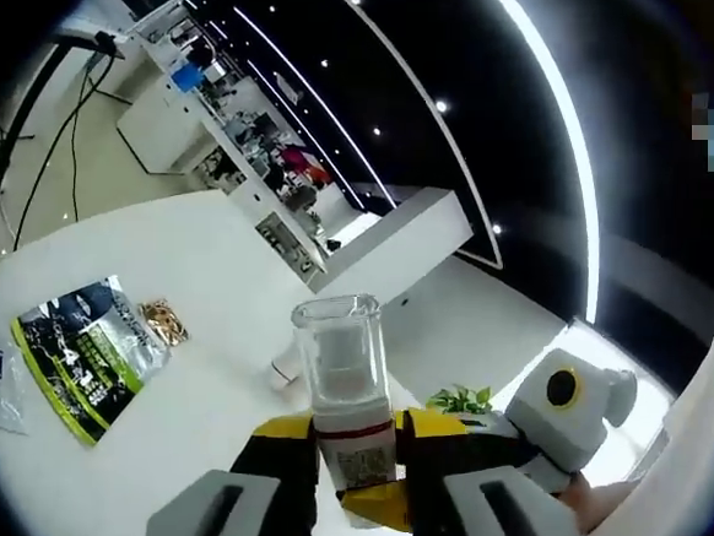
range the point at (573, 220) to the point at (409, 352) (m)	2.486
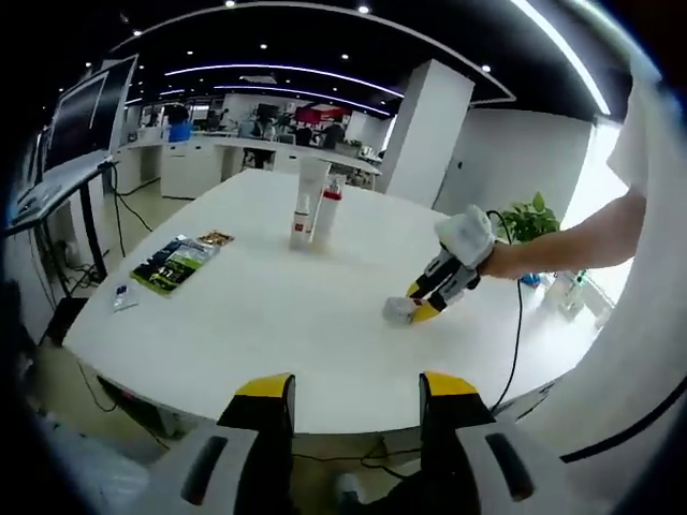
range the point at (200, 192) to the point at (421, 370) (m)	2.904
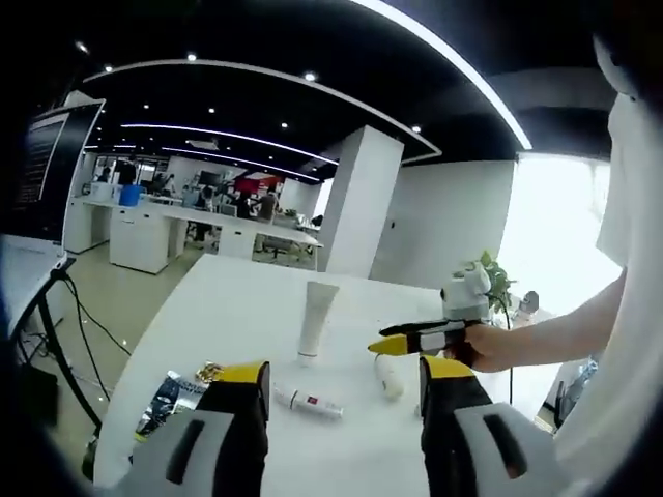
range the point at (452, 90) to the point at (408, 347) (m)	2.558
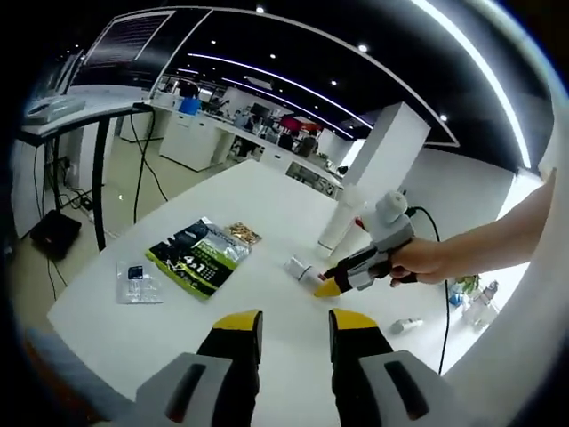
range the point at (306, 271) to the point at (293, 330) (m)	0.121
